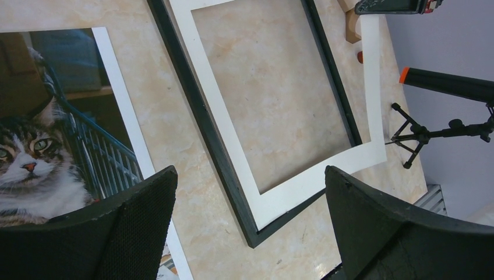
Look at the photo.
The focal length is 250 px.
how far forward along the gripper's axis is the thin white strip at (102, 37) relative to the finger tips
22.6 centimeters
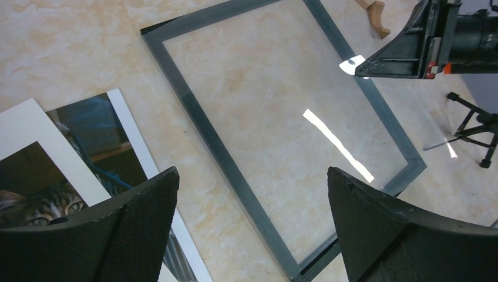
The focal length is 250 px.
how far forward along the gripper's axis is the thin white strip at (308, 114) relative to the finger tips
23.7 centimeters
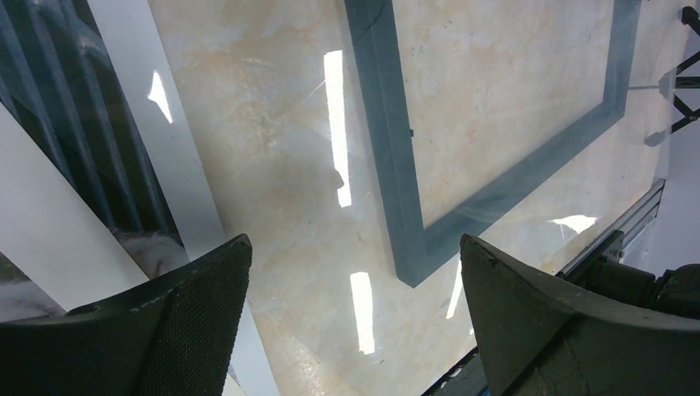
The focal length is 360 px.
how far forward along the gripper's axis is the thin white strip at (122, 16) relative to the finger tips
3.4 centimeters
